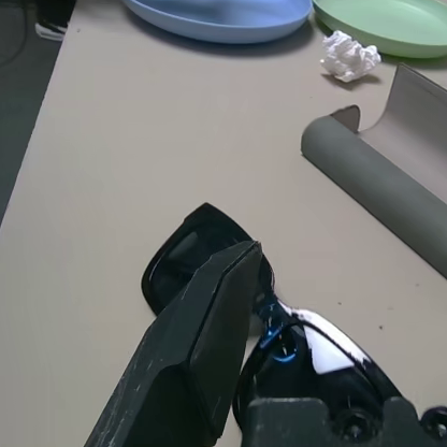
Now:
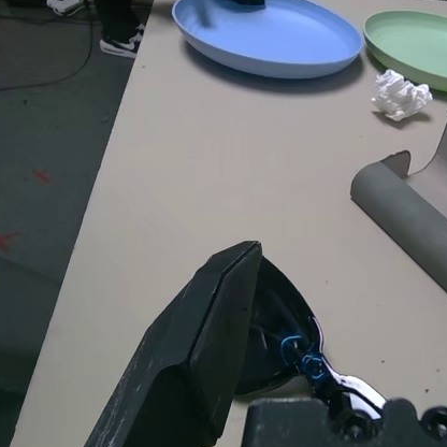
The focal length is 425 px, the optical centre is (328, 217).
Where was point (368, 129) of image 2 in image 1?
[317, 91]
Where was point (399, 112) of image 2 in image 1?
[348, 73]
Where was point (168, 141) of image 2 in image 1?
[110, 102]
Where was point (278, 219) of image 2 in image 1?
[229, 174]
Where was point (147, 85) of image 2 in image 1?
[85, 48]
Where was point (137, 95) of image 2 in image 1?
[74, 58]
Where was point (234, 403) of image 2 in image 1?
hidden
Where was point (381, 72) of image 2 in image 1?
[329, 34]
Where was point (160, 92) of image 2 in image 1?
[100, 56]
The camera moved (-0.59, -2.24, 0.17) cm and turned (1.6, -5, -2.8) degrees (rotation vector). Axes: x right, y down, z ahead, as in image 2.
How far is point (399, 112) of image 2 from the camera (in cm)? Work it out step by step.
Same point in image 1: (348, 73)
Lens distortion: small
Without the rotation = (348, 73) rotated by (-1.6, 5, 2.8) degrees = (392, 87)
Shift in y = 87 - 112 = -25 px
Pixels from centre = 87 - 217 = -130 px
Depth = (focal length · move down - pixels from centre · move ahead) / shift = (425 · (-2.24) - (-130) · 0.17) / (-25) = (-952 - (-22.1)) / (-25) = -929.9 / (-25) = 37.2 cm
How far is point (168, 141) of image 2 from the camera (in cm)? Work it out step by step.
Same point in image 1: (110, 102)
Lens distortion: small
Without the rotation = (110, 102) rotated by (-1.6, 5, 2.8) degrees = (162, 110)
Shift in y = 110 - 141 = -31 px
Pixels from centre = 110 - 217 = -107 px
Depth = (focal length · move down - pixels from centre · move ahead) / shift = (425 · (-2.24) - (-107) · 0.17) / (-31) = (-952 - (-18.19)) / (-31) = -933.81 / (-31) = 30.1 cm
